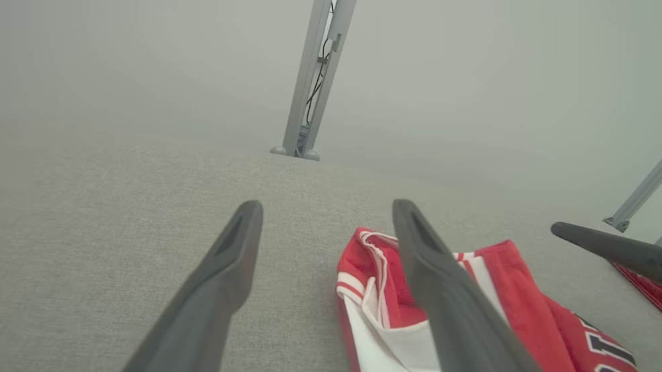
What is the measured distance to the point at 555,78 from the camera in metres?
0.693

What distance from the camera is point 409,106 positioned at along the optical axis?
0.714 metres

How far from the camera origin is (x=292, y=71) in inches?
25.35

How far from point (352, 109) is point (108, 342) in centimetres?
60.4

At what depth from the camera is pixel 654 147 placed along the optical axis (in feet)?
2.664

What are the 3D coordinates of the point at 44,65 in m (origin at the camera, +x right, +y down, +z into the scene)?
(-0.538, -0.224, 0.586)

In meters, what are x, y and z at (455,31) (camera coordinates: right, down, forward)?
(0.242, -0.301, 0.624)

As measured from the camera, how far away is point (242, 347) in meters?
0.210

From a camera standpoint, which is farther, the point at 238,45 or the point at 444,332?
the point at 238,45

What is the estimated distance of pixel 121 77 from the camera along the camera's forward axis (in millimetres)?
615

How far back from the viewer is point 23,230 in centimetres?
23.8

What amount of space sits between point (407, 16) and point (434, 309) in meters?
0.643

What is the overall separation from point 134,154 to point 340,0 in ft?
1.409

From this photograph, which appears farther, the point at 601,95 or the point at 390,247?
the point at 601,95

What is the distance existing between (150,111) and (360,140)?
0.448 meters

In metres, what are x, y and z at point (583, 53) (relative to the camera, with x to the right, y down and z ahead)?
(0.532, -0.278, 0.665)

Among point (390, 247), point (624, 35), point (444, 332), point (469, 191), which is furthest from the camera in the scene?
point (624, 35)

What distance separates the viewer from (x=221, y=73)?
63.2 centimetres

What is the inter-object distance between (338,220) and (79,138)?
1.003 feet

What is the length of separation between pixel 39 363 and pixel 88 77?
2.011 ft

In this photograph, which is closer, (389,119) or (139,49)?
(139,49)

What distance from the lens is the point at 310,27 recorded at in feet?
1.941

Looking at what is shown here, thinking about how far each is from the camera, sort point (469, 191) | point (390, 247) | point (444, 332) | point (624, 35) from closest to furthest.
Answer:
point (444, 332) → point (390, 247) → point (469, 191) → point (624, 35)
